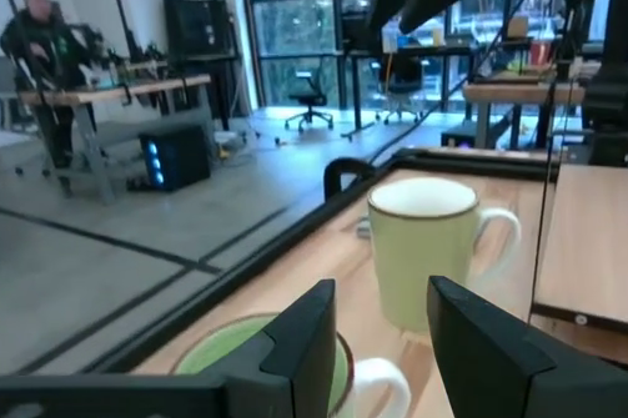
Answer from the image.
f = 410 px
What forward advance puts the fingertips level with the mug seen at (378, 376)?
A) 4.7 cm
B) 7.2 cm
B) 7.2 cm
From the wrist camera's point of view, how high or low is the mug seen at (378, 376) relative to the gripper's aim?
A) down 8.8 cm
B) up 8.8 cm
A) down 8.8 cm
